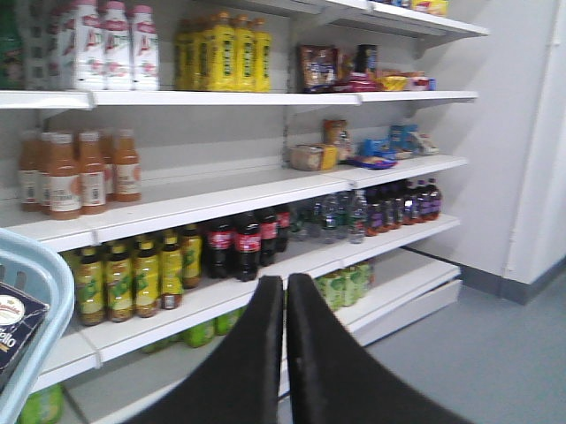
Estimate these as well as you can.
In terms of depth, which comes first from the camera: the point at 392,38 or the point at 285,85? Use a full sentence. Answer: Depth-wise, of the point at 392,38 and the point at 285,85, the nearer is the point at 285,85.
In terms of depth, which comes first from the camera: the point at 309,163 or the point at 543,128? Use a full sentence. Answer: Depth-wise, of the point at 309,163 and the point at 543,128, the nearer is the point at 309,163.
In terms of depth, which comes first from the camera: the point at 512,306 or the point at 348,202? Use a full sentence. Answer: Depth-wise, of the point at 512,306 and the point at 348,202, the nearer is the point at 348,202.
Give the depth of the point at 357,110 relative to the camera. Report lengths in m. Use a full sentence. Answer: The point at 357,110 has a depth from the camera of 2.08 metres.
